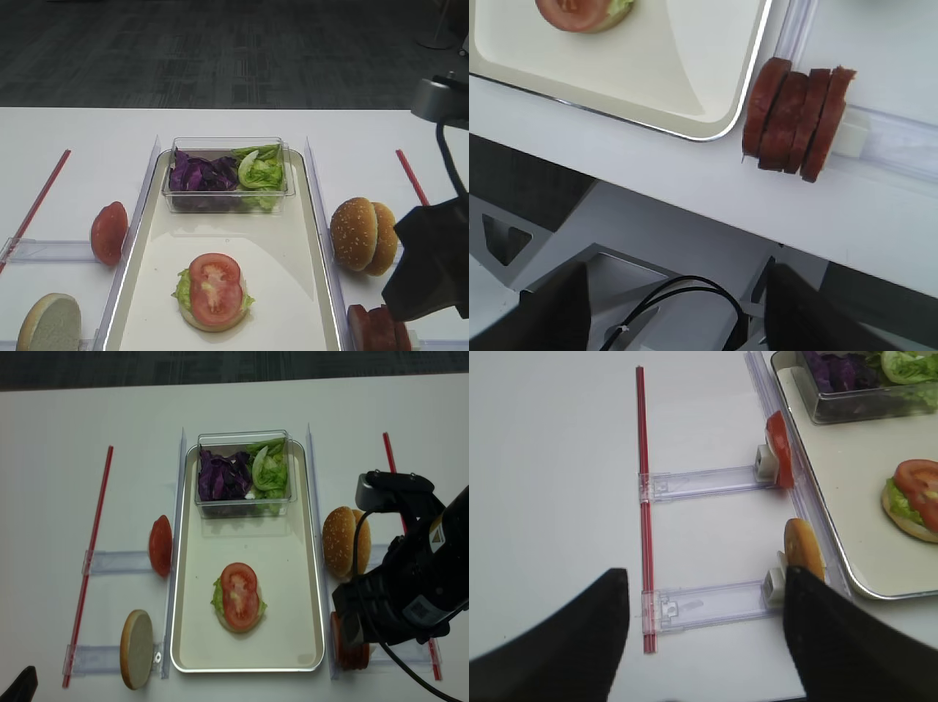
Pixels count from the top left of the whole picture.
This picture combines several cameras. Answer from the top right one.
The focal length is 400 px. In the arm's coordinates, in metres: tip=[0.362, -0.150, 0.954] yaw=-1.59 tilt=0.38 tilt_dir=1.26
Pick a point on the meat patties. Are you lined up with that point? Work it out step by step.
Meat patties: pixel (793, 120)
Spot straight below the gripper: (768, 165)
Gap right in the image ~ 0.018 m
Gap up in the image ~ 0.039 m
Image right, in the arm's axes = (cos(yaw), sin(yaw)) = (cos(-1.59), sin(-1.59)) = (-0.019, -1.000)
Image up, in the arm's axes = (-sin(yaw), cos(yaw)) = (1.000, -0.019)
Move = gap right * image right + gap up * image up = 0.018 * (-0.019, -1.000) + 0.039 * (1.000, -0.019) = (0.039, -0.019) m
New position = tip + move = (0.362, -0.150) + (0.039, -0.019) = (0.401, -0.169) m
Length of the move = sqrt(0.039**2 + (-0.019)**2) = 0.043 m
Lined up (within 0.02 m)? 0.043 >= 0.02, so no
